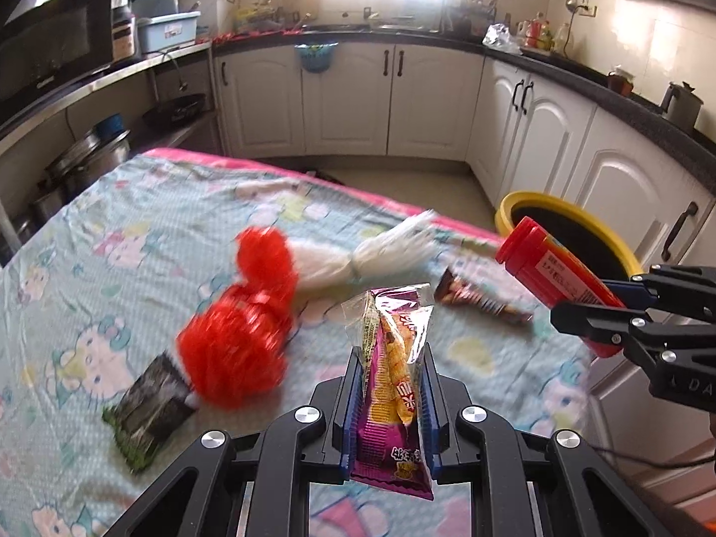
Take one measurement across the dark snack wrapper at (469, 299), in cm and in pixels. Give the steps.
Physical span ≈ 7.1 cm
Opposite edges: (439, 282), (515, 324)
Span in pixels = √((515 - 439)² + (324 - 282)²) = 87 px
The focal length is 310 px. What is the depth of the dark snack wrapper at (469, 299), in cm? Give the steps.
Distance = focal length × physical span / span in pixels = 310 × 7.1 / 87 = 25.3 cm
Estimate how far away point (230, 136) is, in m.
1.291
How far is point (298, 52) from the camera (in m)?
0.961
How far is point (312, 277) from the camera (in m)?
0.229
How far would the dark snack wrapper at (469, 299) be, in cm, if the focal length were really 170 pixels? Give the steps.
Distance = focal length × physical span / span in pixels = 170 × 7.1 / 87 = 13.9 cm
